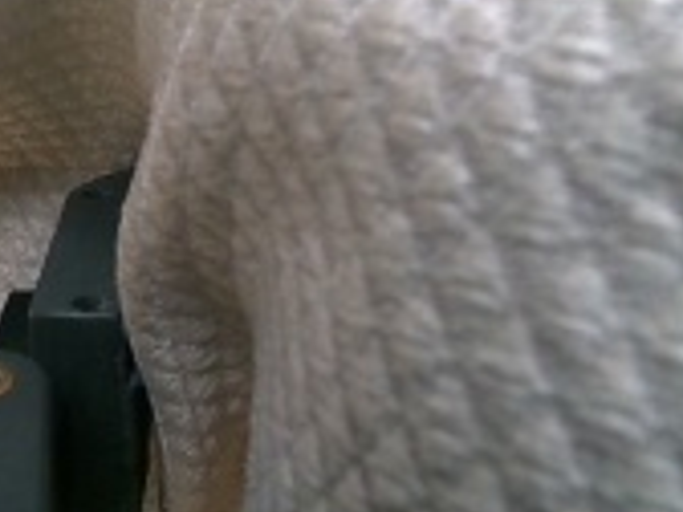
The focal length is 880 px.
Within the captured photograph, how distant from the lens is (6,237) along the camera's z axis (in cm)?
10.6

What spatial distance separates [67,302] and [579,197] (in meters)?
0.048

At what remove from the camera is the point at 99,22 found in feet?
0.288

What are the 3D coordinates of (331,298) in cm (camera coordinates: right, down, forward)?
(-0.1, 0.3, 6.3)

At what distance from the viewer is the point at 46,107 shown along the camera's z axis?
96 mm

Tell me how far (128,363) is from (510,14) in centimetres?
4.7

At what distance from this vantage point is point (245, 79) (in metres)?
0.066

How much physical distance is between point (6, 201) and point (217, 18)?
50 millimetres

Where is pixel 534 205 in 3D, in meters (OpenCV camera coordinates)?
(0.011, -0.003, 0.057)

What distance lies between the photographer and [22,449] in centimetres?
6.9

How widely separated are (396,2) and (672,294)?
0.082ft

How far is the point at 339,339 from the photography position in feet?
0.208

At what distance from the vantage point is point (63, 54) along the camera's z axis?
9.2 cm

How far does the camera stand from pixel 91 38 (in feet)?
0.293

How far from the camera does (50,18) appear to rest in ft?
0.291

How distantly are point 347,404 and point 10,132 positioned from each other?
2.28 inches

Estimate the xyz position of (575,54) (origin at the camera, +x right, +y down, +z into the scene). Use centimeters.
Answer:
(1.4, -1.2, 5.7)
